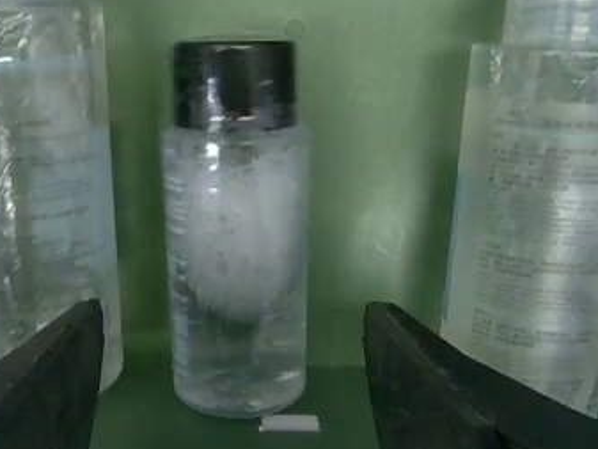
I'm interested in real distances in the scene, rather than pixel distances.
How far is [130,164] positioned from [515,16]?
0.333 ft

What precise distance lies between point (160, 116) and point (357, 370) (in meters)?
0.090

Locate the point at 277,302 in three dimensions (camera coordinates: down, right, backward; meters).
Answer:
(0.019, -0.005, -0.169)

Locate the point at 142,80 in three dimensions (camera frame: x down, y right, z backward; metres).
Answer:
(-0.037, -0.040, -0.177)

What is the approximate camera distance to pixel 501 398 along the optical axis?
0.309 feet

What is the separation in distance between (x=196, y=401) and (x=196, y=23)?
0.096m

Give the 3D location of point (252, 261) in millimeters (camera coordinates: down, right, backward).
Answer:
(9, -11, -163)

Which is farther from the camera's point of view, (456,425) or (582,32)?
(582,32)

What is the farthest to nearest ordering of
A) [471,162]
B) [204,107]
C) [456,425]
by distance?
1. [471,162]
2. [204,107]
3. [456,425]

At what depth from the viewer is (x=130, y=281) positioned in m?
0.189

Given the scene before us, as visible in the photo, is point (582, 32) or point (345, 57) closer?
point (582, 32)

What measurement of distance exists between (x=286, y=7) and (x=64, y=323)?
9.9 cm

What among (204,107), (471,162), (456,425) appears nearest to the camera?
(456,425)

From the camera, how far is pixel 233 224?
16.0 cm

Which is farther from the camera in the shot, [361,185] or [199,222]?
[361,185]

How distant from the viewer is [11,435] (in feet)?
0.289

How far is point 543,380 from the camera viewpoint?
0.169m

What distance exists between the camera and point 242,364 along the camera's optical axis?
0.170 m

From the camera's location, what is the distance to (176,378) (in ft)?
0.589

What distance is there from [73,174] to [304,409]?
8.2 centimetres

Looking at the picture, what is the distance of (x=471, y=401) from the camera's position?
9.2 centimetres

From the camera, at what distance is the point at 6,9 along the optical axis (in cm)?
13.9

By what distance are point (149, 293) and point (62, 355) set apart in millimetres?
76
